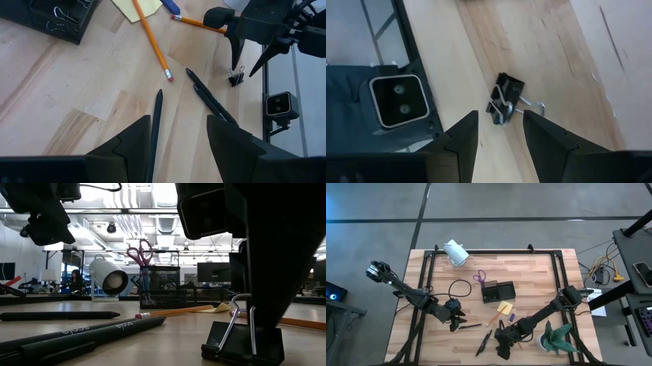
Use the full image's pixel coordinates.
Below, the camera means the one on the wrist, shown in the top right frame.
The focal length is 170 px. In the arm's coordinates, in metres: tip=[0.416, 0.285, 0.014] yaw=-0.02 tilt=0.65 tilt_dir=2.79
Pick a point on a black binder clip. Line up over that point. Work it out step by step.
Black binder clip: at (505, 98)
Spot straight below the gripper: (508, 116)
Offset right in the image ≈ -0.003 m
Offset up in the image ≈ 0.012 m
Image right, in the arm's axes = (cos(yaw), sin(yaw)) = (cos(-0.02), sin(-0.02)) = (1.000, -0.020)
Image up, in the arm's axes = (-sin(yaw), cos(yaw)) = (0.020, 1.000)
Move = offset right · image right + offset up · image up = -0.003 · (1.000, -0.020) + 0.012 · (0.020, 1.000) = (-0.003, 0.012) m
Goal = tip + move = (0.416, 0.285) + (-0.003, 0.012) = (0.413, 0.297) m
Distance to move = √((-0.003)² + 0.012²) = 0.012 m
Lined up before moving (within 0.02 m)? 0.012 < 0.02, so yes
